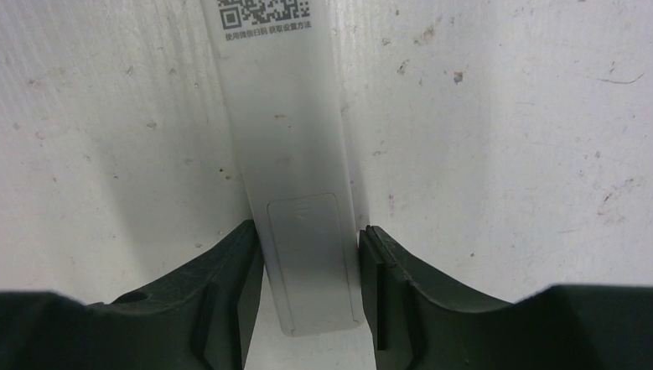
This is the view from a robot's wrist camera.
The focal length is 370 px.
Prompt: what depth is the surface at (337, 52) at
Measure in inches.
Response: 5.1 inches.

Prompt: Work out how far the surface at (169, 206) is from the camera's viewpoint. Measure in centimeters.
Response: 14.2 centimeters.

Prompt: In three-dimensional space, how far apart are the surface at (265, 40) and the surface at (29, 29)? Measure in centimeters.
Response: 7.8 centimeters.

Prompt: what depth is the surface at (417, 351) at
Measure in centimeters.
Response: 7.3 centimeters.

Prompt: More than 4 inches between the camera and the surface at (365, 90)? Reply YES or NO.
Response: YES.

